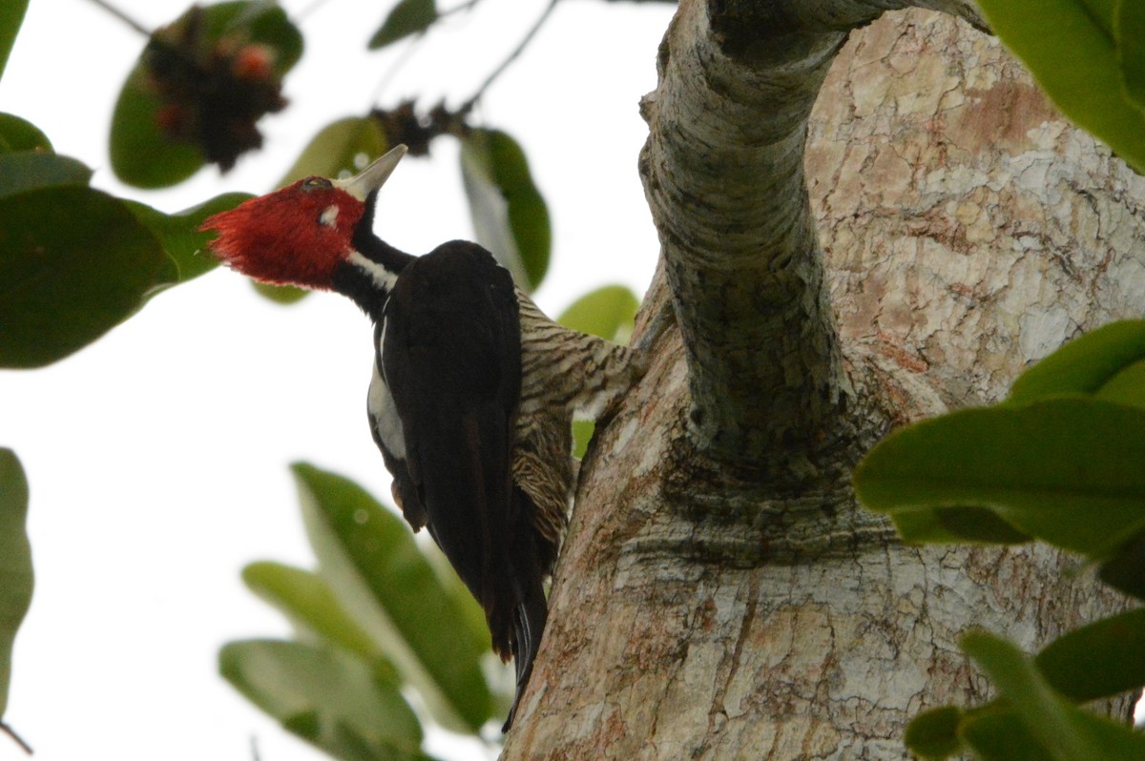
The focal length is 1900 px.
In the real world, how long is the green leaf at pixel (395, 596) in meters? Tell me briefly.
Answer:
I make the green leaf at pixel (395, 596) about 0.156 m.
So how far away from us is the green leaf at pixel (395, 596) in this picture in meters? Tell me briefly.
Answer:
The camera is 0.940 m from the green leaf at pixel (395, 596).
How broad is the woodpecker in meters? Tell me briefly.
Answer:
About 0.113 m across.
